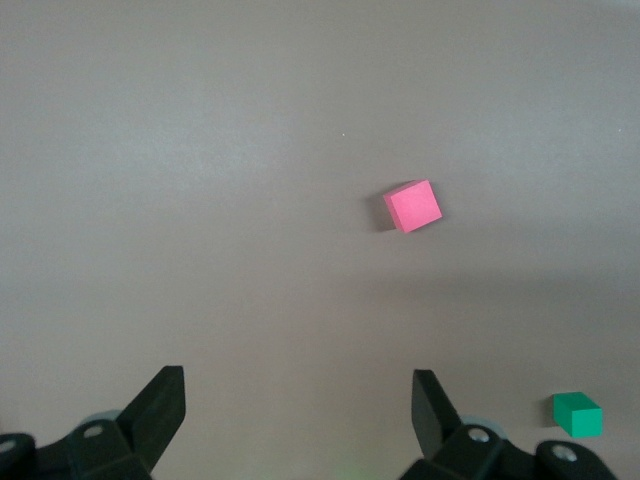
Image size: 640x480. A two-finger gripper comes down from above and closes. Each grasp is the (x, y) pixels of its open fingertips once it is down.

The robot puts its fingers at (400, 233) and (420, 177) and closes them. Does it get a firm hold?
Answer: Yes

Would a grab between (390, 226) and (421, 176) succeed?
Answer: Yes

